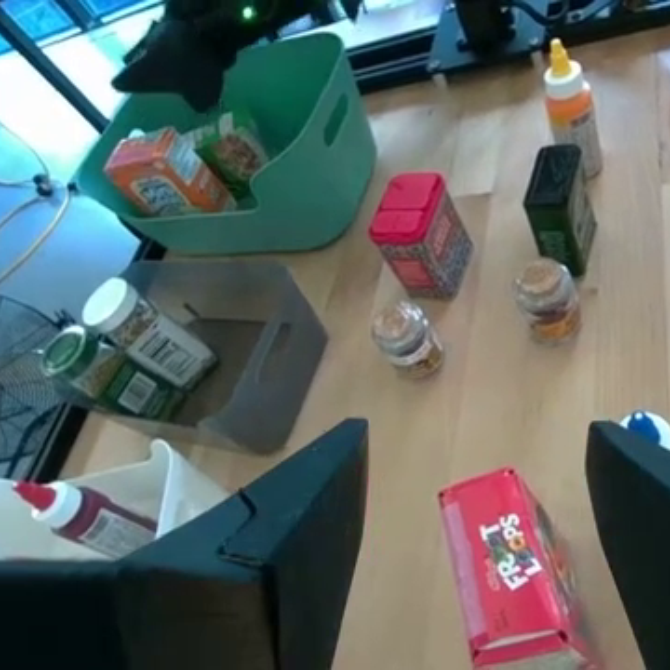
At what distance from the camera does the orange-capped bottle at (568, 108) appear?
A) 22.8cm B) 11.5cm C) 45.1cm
C) 45.1cm
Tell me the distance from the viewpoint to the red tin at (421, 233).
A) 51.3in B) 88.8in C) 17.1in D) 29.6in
C) 17.1in
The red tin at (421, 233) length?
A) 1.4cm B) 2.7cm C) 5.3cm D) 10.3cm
D) 10.3cm
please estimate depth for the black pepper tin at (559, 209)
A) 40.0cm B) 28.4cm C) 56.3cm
A) 40.0cm
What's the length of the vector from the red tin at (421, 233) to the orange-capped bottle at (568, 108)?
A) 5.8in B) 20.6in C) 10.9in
A) 5.8in
